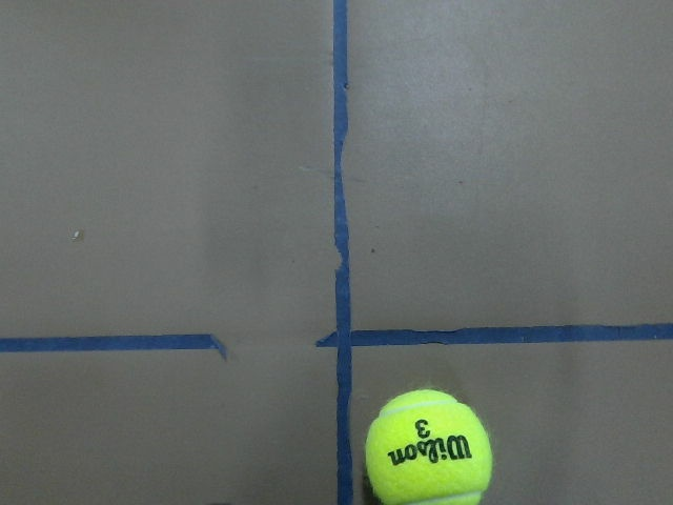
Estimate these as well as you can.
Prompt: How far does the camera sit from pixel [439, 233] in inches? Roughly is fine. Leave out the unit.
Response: 13

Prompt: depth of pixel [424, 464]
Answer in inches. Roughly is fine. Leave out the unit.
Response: 10

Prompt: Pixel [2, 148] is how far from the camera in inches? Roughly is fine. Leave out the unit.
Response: 16

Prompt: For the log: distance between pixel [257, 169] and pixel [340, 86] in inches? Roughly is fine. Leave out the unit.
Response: 4

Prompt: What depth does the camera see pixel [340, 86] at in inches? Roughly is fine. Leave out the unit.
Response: 15

